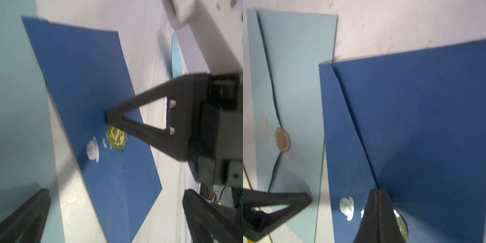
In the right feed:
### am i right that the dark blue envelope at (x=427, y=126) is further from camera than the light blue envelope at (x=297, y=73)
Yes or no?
No.

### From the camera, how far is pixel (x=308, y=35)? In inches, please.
The depth is 4.4 in.

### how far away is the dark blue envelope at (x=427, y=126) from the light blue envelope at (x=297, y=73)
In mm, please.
Roughly 115 mm in a straight line.

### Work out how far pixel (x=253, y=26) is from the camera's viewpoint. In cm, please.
About 15.1 cm from the camera.

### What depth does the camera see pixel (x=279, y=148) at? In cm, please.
Close to 16.3 cm.

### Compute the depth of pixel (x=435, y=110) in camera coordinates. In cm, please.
About 7.0 cm from the camera.

